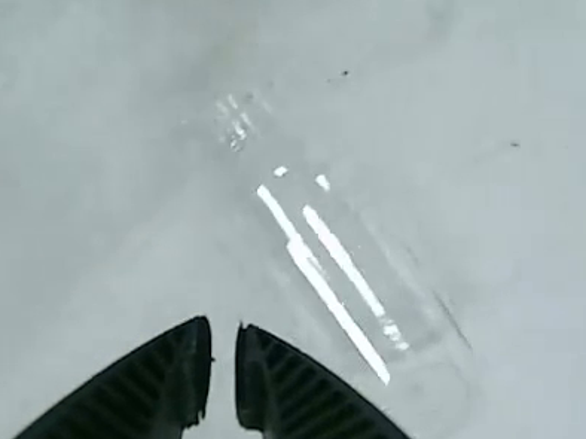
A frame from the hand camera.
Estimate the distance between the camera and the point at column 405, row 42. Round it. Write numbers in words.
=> Seven inches.
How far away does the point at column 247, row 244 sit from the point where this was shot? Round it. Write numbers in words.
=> Eight inches.
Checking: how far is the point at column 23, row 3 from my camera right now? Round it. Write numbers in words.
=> Seven inches.
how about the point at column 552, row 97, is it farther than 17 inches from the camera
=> No.
